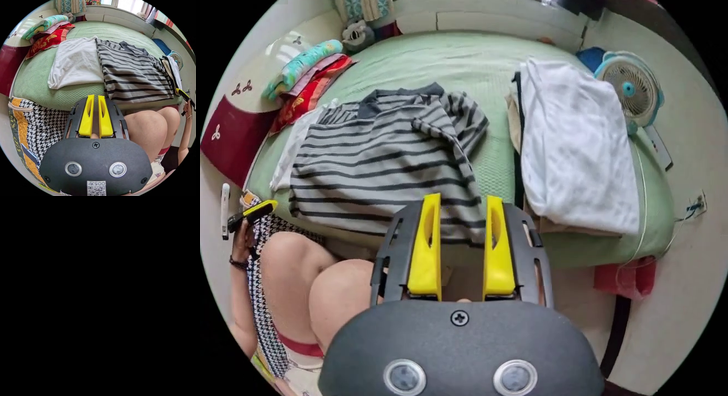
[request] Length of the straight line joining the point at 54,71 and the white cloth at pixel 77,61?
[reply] 11.0 cm.
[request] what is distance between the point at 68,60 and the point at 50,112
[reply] 31.4 cm.
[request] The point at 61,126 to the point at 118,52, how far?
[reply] 64.0 cm.
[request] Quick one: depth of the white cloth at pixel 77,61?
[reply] 23.9 cm.
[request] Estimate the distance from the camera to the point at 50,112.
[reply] 30.3 cm.
